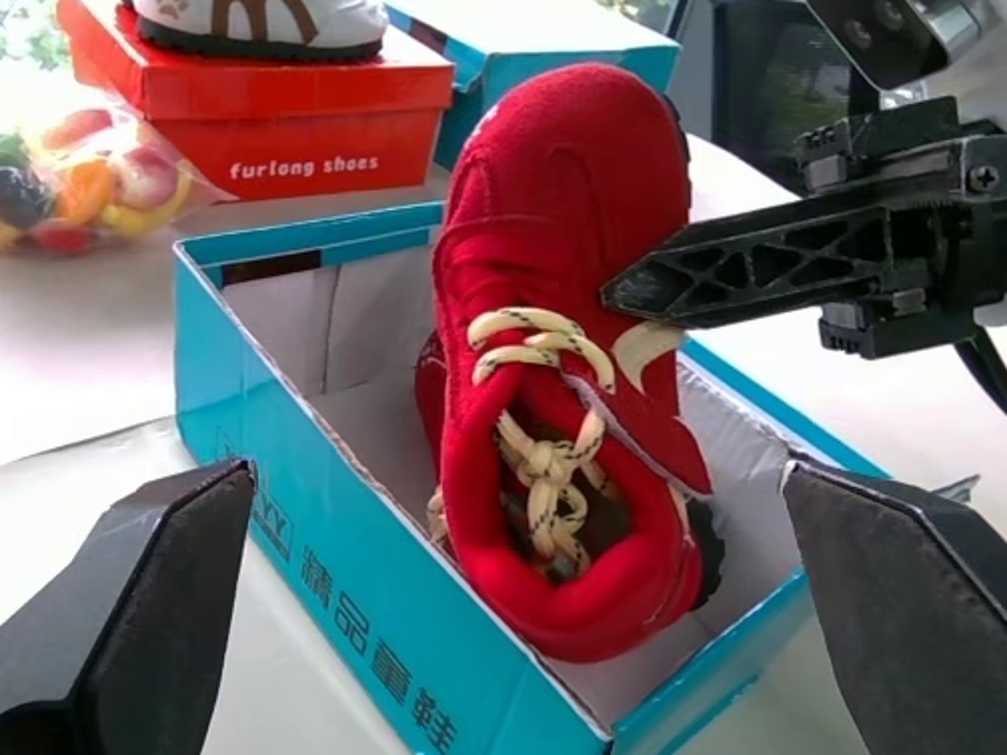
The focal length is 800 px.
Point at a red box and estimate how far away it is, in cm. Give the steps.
Pixel: (271, 131)
Endpoints: (81, 81), (436, 129)
Span in the image = √((436 − 81)² + (129 − 81)²) = 358 px
Actual span ≈ 20.0 cm
Depth = focal length × actual span / span in the image = 800 × 20.0 / 358 = 44.7 cm
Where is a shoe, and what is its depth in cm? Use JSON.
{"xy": [209, 11], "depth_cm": 38.3}
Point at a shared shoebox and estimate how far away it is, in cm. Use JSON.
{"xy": [303, 317], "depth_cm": 29.5}
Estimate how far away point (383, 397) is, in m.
0.331
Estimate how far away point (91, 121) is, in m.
0.360
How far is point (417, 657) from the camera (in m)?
0.206
